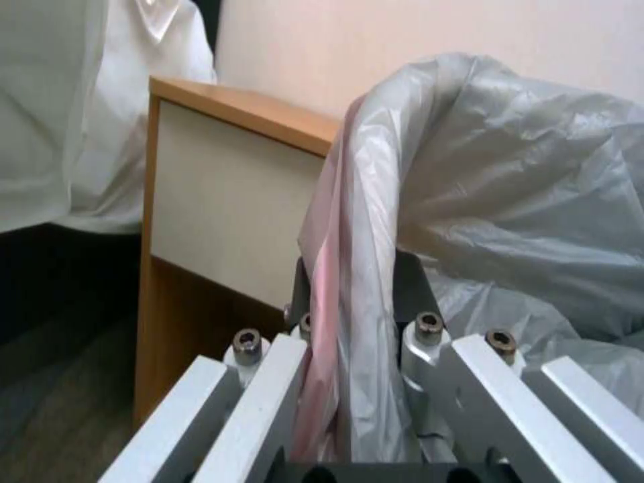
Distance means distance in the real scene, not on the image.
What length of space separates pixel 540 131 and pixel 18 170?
331 millimetres

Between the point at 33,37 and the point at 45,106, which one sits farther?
the point at 45,106

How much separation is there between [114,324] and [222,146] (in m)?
0.497

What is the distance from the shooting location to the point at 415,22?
23.15 inches

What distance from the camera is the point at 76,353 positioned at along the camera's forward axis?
59.7 cm

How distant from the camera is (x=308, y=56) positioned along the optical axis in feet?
2.081

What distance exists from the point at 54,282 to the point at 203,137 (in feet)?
0.759

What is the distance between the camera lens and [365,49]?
0.613 metres

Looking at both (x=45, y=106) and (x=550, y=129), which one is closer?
(x=550, y=129)

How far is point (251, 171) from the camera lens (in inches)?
14.02

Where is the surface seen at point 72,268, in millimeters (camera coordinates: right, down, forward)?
(-316, 25, 412)

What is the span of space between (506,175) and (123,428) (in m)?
0.621

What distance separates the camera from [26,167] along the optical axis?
0.814 feet

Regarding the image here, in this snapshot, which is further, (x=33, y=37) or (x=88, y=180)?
(x=88, y=180)

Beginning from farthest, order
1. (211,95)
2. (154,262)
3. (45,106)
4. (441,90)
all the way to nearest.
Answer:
(154,262) → (211,95) → (45,106) → (441,90)

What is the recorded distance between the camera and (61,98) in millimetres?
236

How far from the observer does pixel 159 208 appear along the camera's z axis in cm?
39.2

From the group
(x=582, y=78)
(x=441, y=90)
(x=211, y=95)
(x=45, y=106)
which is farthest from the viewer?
(x=582, y=78)

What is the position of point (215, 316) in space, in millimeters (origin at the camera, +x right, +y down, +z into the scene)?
(-212, 111, 651)

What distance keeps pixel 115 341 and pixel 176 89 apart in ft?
1.576

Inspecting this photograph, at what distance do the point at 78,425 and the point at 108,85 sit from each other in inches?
15.72

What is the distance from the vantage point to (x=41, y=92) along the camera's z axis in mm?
230

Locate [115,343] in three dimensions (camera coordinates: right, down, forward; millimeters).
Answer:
(-411, 151, 647)
